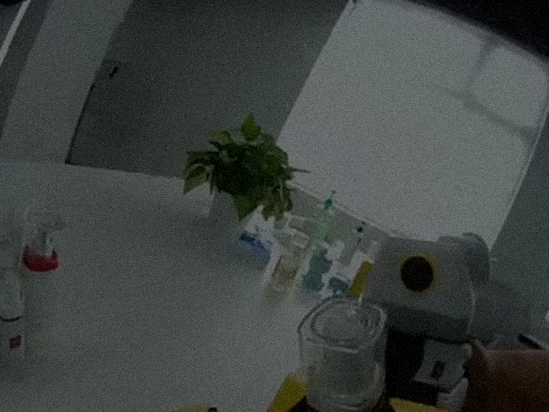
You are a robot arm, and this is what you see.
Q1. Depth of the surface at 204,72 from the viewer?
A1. 9ft.

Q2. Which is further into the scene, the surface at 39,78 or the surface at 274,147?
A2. The surface at 39,78.

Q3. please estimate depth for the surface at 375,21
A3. 8ft.

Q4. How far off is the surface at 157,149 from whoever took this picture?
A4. 10ft.

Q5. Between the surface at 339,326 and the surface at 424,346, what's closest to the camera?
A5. The surface at 339,326.

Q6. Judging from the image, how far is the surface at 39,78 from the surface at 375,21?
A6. 9ft.

